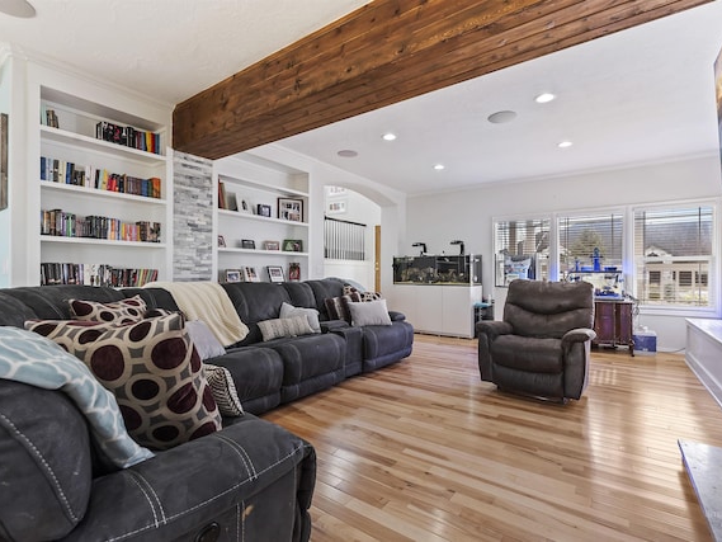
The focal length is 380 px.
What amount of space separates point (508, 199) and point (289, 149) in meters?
3.60

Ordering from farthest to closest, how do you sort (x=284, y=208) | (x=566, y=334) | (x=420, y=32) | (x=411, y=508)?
(x=284, y=208)
(x=566, y=334)
(x=420, y=32)
(x=411, y=508)

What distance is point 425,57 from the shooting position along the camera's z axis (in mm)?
2120

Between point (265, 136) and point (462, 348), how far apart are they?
11.6ft

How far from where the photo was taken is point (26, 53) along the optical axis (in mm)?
2737

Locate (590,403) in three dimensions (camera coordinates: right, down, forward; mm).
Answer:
(1776, 1021, 2930)

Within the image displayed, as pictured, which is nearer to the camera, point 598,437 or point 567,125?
point 598,437

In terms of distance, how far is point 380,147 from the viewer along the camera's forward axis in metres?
4.61

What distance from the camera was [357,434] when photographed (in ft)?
7.71

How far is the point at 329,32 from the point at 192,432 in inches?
96.2

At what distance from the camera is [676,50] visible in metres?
2.53

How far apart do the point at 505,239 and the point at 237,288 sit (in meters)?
4.56

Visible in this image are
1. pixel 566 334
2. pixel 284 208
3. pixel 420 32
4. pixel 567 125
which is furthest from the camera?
pixel 284 208

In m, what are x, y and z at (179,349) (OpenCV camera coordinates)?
(-0.51, 0.22, 1.06)

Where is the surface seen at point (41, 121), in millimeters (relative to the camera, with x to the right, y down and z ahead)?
(-2499, -1170, 2957)

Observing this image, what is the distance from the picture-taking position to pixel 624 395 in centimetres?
312

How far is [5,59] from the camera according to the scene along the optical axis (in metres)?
2.76

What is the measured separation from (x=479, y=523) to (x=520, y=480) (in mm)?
424

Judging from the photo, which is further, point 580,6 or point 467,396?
point 467,396

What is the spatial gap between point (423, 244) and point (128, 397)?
6146 millimetres

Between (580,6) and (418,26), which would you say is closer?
(580,6)

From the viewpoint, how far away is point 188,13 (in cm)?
229

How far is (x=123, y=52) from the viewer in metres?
2.74
